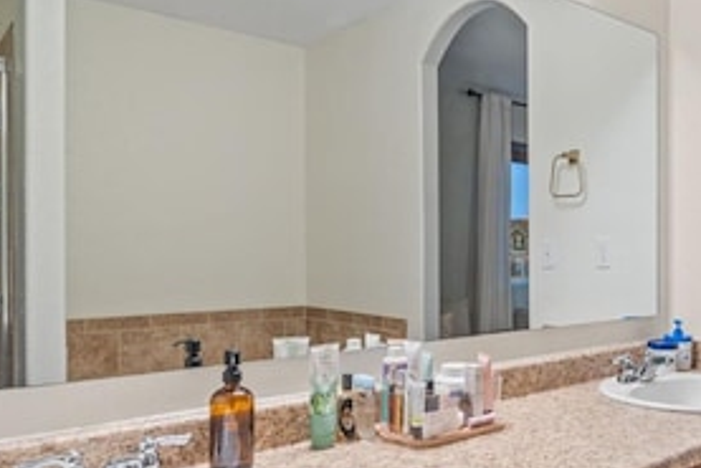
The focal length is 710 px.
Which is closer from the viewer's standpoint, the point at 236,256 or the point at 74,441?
the point at 74,441

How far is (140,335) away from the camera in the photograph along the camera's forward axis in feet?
4.49

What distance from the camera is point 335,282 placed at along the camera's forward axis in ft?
5.25

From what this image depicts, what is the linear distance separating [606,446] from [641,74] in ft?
4.53

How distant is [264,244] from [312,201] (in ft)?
0.48

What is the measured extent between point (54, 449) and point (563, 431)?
949 millimetres

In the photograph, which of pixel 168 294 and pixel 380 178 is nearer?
pixel 168 294

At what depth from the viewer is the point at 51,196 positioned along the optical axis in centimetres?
131

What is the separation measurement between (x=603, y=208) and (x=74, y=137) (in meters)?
1.50

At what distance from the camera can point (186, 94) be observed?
143 cm

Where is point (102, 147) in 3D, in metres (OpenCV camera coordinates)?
(-0.42, -0.15, 1.36)

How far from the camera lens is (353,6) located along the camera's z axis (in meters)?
1.66

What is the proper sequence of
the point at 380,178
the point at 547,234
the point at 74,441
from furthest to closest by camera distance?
the point at 547,234 → the point at 380,178 → the point at 74,441

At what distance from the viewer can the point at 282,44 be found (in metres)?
1.55

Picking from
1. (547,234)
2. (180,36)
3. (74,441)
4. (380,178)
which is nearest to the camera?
(74,441)

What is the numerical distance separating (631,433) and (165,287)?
3.22 feet

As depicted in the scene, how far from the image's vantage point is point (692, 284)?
216 centimetres

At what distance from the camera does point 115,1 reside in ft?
4.52

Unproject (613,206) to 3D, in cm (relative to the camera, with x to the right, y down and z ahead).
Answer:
(85, -9, 216)

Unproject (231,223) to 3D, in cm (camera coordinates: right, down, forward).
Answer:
(-22, -2, 148)

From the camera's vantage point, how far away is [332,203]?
5.27ft

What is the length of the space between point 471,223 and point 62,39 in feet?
3.38

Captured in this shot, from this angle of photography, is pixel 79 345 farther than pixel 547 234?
No
